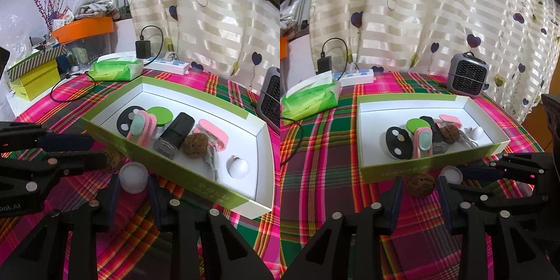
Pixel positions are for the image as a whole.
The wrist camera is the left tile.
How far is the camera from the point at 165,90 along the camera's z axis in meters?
0.225

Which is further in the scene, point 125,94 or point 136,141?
point 125,94

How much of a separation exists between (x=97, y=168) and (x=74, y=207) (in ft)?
0.180

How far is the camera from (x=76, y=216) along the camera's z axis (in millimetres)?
60

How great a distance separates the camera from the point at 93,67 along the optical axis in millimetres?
314

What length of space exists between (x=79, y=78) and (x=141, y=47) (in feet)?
0.733

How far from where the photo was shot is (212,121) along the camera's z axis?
189mm

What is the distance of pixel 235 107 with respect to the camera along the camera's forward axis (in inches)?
6.51

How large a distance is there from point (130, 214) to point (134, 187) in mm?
28

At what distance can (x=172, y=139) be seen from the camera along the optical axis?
5.64 inches

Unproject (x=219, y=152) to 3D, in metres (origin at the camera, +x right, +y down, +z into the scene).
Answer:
(0.104, 0.015, 0.150)

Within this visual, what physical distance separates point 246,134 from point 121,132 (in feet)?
0.657

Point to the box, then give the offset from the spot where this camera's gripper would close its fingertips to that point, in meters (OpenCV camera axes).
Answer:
[154, 167], offset (0.021, -0.015, -0.001)

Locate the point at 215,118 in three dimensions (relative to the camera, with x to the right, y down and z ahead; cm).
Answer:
(12.6, -3.6, 19.5)

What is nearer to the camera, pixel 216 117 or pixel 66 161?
pixel 66 161

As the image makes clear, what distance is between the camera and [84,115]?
6.22 inches

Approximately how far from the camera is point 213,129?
0.482 feet

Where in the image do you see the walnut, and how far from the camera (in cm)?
(112, 161), 12.7 cm

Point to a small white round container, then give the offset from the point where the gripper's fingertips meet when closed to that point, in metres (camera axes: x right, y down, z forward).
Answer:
(133, 177), offset (0.000, -0.007, -0.011)

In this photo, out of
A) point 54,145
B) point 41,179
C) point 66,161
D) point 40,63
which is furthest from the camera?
point 40,63
